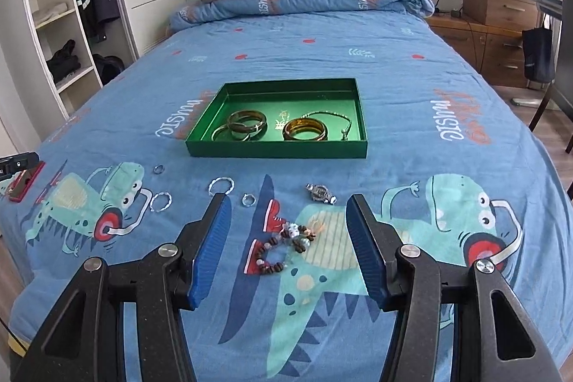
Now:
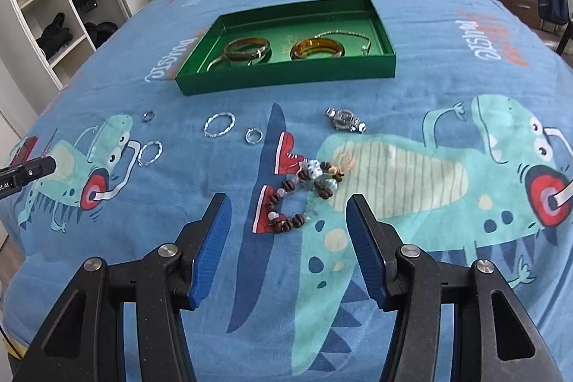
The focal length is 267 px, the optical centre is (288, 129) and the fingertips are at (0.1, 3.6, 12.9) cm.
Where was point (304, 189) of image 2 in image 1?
[284, 244]
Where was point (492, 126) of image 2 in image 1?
[441, 201]
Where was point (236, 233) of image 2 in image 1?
[231, 272]
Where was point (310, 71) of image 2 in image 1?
[297, 149]
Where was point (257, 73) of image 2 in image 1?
[254, 147]
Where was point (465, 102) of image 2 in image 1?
[421, 181]
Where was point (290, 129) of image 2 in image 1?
[277, 197]
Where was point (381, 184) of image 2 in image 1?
[343, 244]
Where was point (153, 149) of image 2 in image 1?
[164, 199]
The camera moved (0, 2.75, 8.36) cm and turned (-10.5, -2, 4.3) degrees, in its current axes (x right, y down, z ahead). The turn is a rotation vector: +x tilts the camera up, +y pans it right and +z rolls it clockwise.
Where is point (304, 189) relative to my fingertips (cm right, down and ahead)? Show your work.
Match in image 1: (284, 244)
Lens distortion: small
With the camera's turn undone = (284, 244) rotated by (10.5, 2, -4.3) degrees = (300, 189)
Parallax in x = 300 - 304 = -4 px, too small to triangulate
Depth by eye ≈ 24.0 cm
Right of the camera = (x - centre x) * depth / focal length = (304 - 288) * 24.0 / 267 = 1.4 cm
Down from the camera = (y - centre y) * depth / focal length = (189 - 129) * 24.0 / 267 = 5.4 cm
From the fingertips = (right, down, depth) - fingertips = (1.4, 5.4, 24.0) - (0.1, 3.6, 12.9) = (1.3, 1.8, 11.1) cm
Would the fingertips close on that exact spot? no
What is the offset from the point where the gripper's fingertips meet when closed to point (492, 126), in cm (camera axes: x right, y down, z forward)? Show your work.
Match in image 1: (441, 201)
Lens distortion: too large to triangulate
Depth by eye ≈ 22.8 cm
Right of the camera ≈ 22.1 cm
Down from the camera ≈ -0.3 cm
From the fingertips = (right, down, depth) - fingertips = (22.1, -0.3, 22.8) - (0.1, 3.6, 12.9) = (22.0, -3.9, 9.9) cm
Would the fingertips close on that exact spot? no
